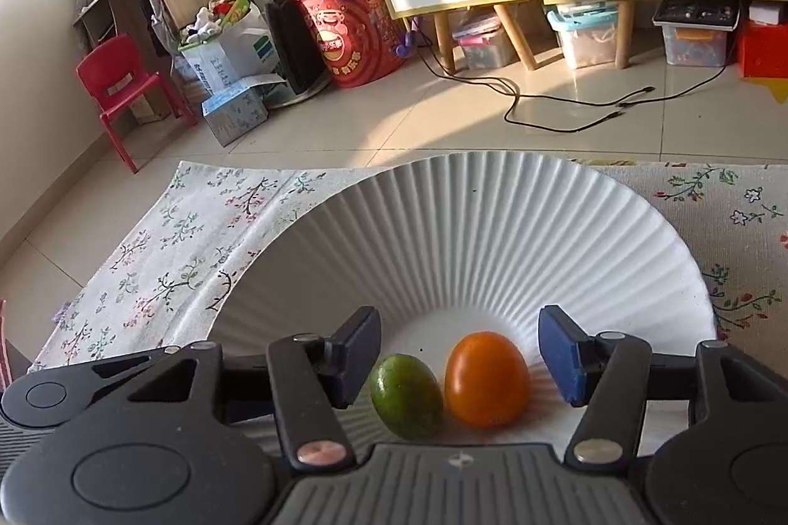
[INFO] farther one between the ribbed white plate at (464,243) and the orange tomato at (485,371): the ribbed white plate
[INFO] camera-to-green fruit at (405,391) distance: 6 inches
